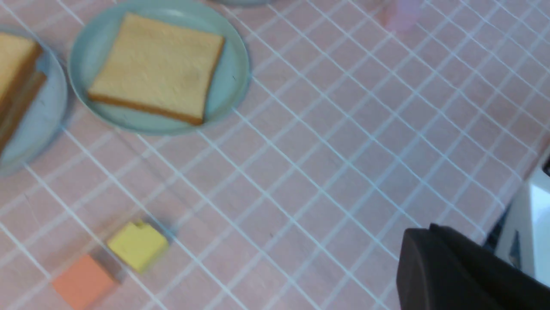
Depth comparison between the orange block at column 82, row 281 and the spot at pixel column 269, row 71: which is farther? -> The spot at pixel column 269, row 71
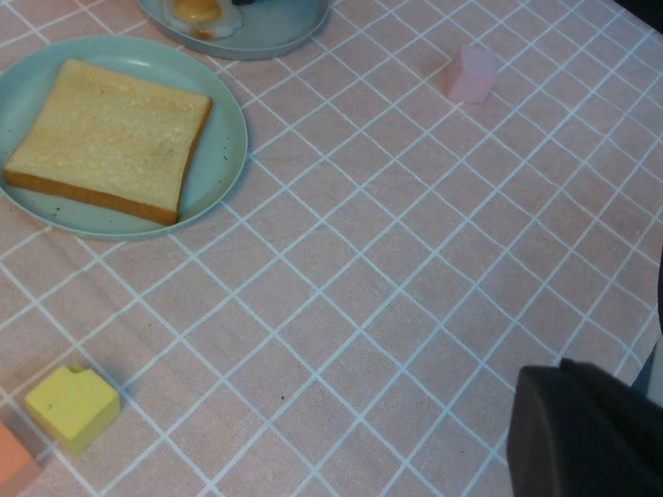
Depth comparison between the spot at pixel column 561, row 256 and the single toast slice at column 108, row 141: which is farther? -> The spot at pixel column 561, row 256
